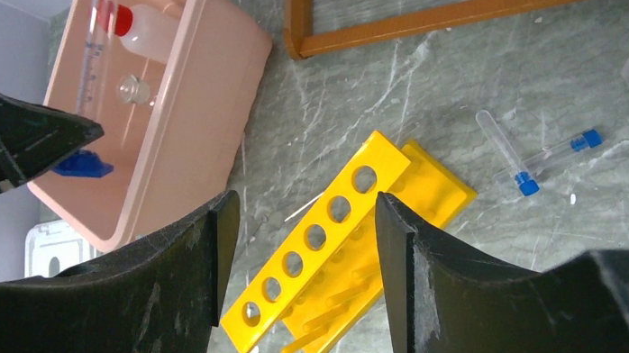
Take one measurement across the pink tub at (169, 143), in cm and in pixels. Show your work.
Real size ≈ 23.0 cm
Edge pixels: (51, 77), (242, 132)
Size in pixels = √((242 - 51)² + (132 - 77)²) = 199 px
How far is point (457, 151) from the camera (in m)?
0.356
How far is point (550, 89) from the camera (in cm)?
32.3
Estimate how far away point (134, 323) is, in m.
0.068
